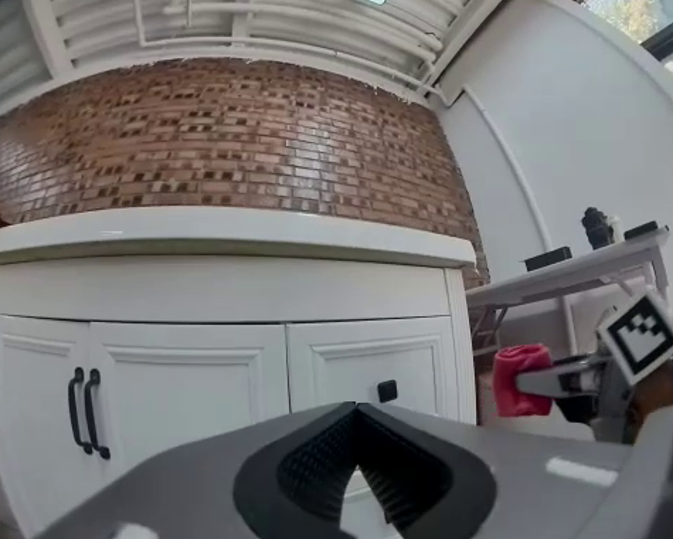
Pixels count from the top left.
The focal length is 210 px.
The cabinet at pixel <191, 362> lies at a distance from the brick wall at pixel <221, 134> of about 108.9 cm.
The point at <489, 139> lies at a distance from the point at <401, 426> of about 175.6 cm.
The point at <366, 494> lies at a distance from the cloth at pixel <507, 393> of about 25.7 cm.
